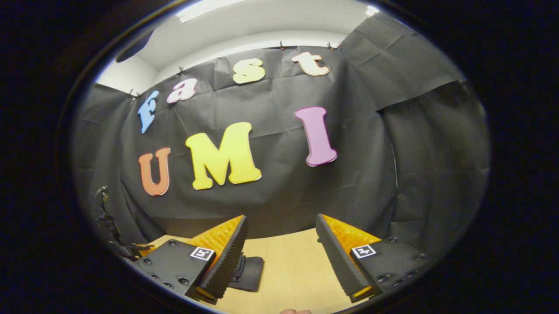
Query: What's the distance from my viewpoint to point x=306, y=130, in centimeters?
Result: 61.3 cm
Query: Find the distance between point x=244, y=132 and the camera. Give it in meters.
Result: 0.602 m
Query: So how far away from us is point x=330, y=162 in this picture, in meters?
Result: 0.623 m
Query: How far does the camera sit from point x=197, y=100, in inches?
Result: 24.2 in
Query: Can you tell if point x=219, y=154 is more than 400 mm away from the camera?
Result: yes
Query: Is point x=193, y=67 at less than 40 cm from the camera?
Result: no
